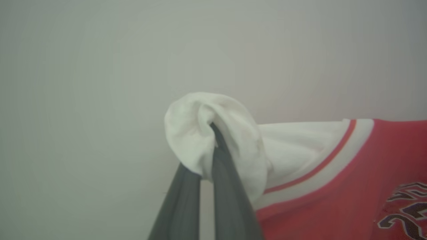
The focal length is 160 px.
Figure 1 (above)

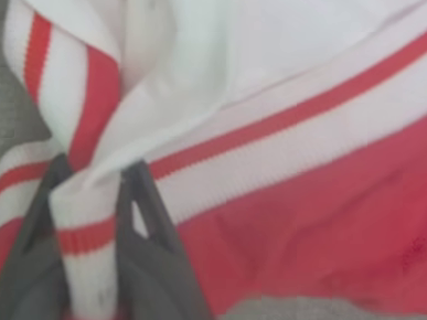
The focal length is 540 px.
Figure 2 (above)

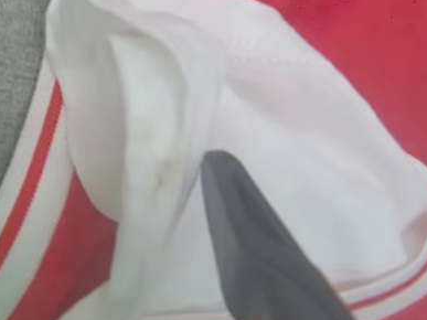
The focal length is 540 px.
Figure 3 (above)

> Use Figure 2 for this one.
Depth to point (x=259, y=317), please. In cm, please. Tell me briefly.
Its depth is about 15.6 cm.
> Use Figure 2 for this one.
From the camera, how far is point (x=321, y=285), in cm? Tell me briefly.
I'd estimate 15.9 cm.
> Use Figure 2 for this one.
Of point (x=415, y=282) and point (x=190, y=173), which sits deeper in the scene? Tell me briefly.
Point (x=415, y=282) sits farther back.
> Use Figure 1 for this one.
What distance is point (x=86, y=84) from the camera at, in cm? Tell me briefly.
About 20.5 cm.
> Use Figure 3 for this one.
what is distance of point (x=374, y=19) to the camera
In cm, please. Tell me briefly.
18.6 cm, roughly.
